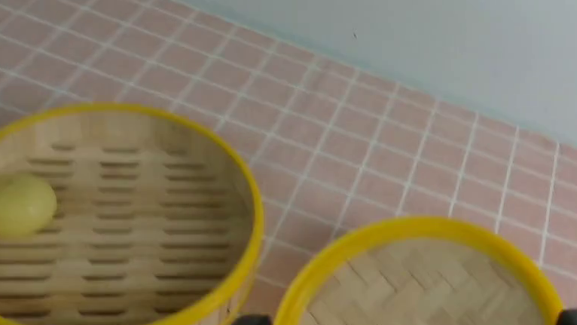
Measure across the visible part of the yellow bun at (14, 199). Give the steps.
Real size ≈ 4.7 cm
Opposite edges: (14, 174), (14, 237)
Size in the image = 237 − 174 = 63 px
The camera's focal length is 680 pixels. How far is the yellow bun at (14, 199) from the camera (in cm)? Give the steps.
Distance = focal length × real size / size in the image = 680 × 4.7 / 63 = 50.7 cm
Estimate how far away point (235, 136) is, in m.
0.67
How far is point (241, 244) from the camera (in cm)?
55.4
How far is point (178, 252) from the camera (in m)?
0.54
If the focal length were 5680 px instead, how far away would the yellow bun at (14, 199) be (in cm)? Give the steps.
Distance = focal length × real size / size in the image = 5680 × 4.7 / 63 = 423.7 cm
